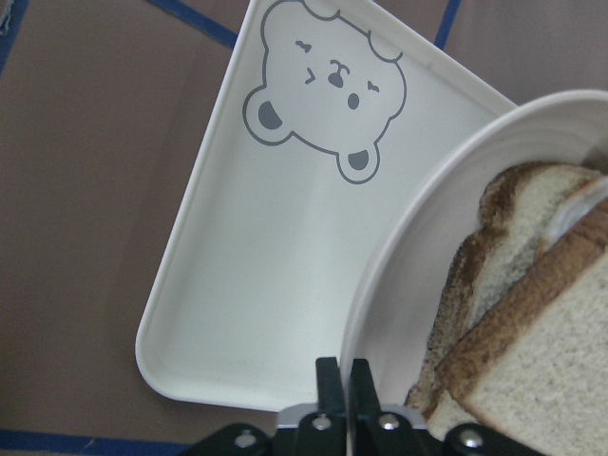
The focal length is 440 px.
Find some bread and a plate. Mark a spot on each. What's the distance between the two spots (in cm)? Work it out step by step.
Bread: at (528, 370), depth: about 16.0 cm
Plate: at (340, 108), depth: about 29.5 cm
Gap across the image: about 14.4 cm
Depth gap = 29.5 - 16.0 = 13.5 cm
Total distance = sqrt(gap across the image^2 + depth gap^2) = sqrt(14.4^2 + 13.5^2) = 19.7 cm
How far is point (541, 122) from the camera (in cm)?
14.9
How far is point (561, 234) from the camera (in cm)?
15.7
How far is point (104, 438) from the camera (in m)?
0.244
